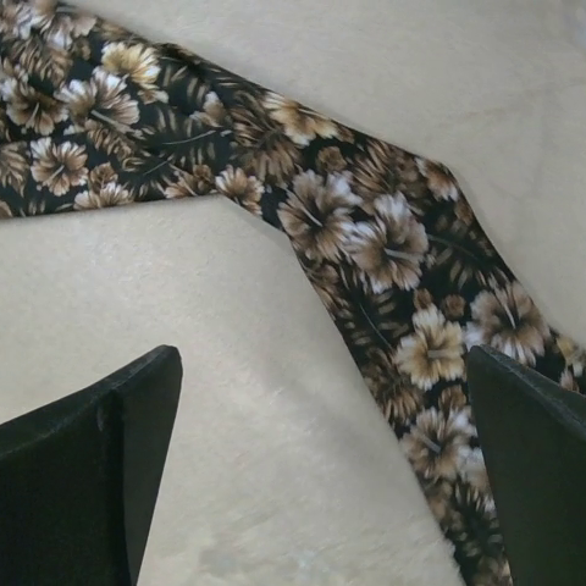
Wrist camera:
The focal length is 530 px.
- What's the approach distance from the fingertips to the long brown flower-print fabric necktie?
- Around 9.2 centimeters.
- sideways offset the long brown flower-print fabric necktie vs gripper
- Left by 7.6 centimeters.
